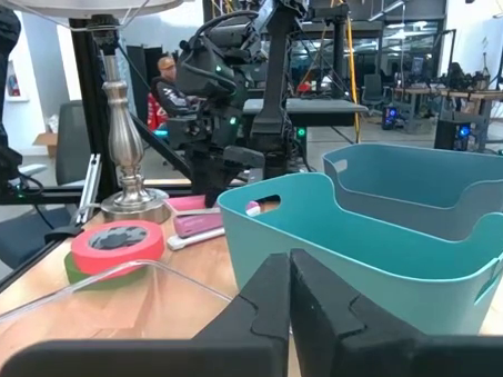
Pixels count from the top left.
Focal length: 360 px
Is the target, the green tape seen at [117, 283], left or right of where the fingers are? In the photo, the green tape seen at [117, 283] is found to the left of the gripper.
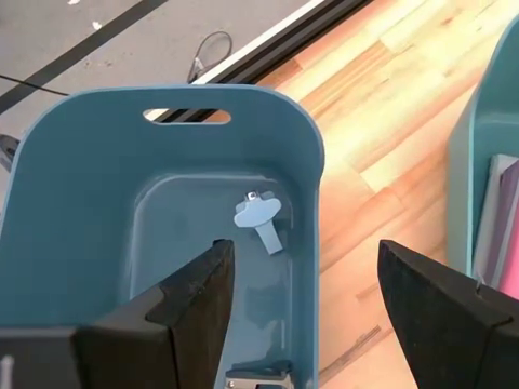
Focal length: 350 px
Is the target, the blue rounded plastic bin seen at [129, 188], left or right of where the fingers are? In the photo, the blue rounded plastic bin seen at [129, 188] is found to the left of the gripper.
